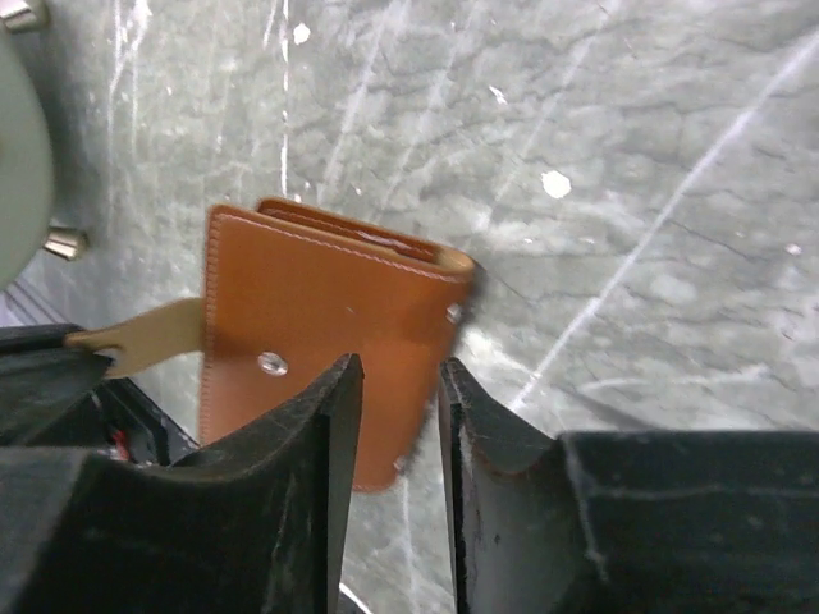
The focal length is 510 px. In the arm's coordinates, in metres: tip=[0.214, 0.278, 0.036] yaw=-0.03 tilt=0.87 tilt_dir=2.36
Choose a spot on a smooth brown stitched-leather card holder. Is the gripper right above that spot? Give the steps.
Smooth brown stitched-leather card holder: pixel (309, 287)
Spot straight below the gripper: (446, 341)
Error right in the image: about -0.031 m
Error up in the image: about 0.019 m
Image right, in the arm's axes = (cos(yaw), sin(yaw)) = (cos(-0.03), sin(-0.03)) = (1.000, -0.030)
Image up, in the arm's axes = (-sin(yaw), cos(yaw)) = (0.030, 1.000)
Move = error right * image right + error up * image up = -0.031 * (1.000, -0.030) + 0.019 * (0.030, 1.000) = (-0.030, 0.020) m
Goal = tip + move = (0.214, 0.278) + (-0.030, 0.020) = (0.184, 0.298) m
Distance to move = sqrt((-0.030)^2 + 0.020^2) = 0.036 m
Lined up (within 0.02 m)? 0.036 >= 0.02, so no
